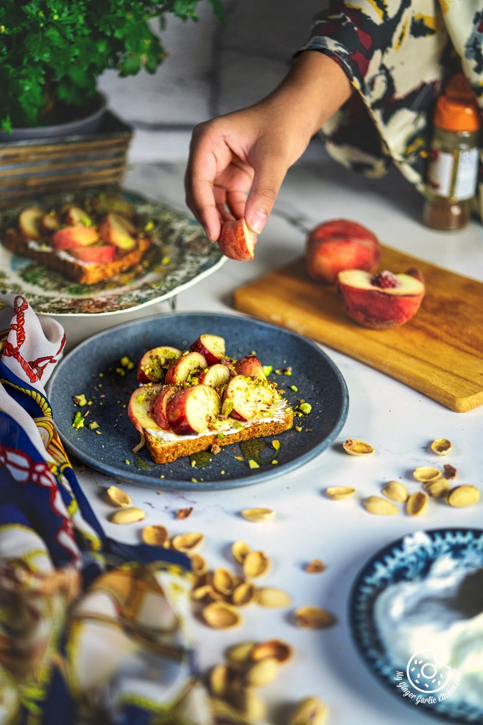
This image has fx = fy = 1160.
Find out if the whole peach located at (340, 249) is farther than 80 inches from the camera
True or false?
False
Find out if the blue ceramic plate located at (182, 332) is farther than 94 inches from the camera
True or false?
False
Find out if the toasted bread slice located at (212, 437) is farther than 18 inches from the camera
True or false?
True
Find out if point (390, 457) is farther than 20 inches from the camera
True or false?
True
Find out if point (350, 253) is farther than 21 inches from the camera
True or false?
True
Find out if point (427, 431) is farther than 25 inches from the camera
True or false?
True
